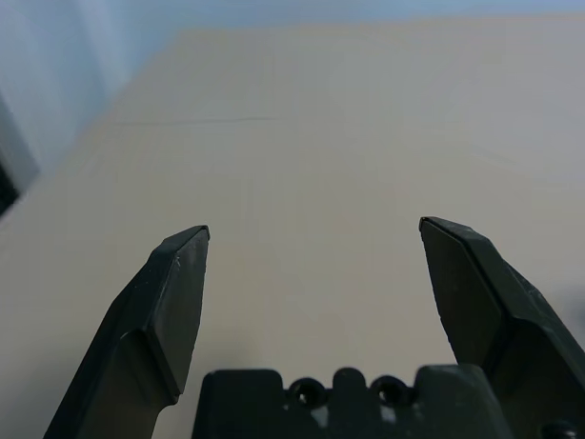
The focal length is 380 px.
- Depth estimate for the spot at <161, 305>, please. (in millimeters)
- 84 mm.
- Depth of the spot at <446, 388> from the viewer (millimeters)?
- 61 mm.
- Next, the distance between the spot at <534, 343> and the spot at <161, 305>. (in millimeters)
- 78 mm.
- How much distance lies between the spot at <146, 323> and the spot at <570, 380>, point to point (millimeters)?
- 81 mm.
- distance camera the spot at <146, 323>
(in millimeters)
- 78 mm.
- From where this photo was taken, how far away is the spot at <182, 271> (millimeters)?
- 99 mm.
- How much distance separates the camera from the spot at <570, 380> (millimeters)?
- 65 mm.
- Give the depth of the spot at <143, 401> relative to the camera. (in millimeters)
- 83 mm.
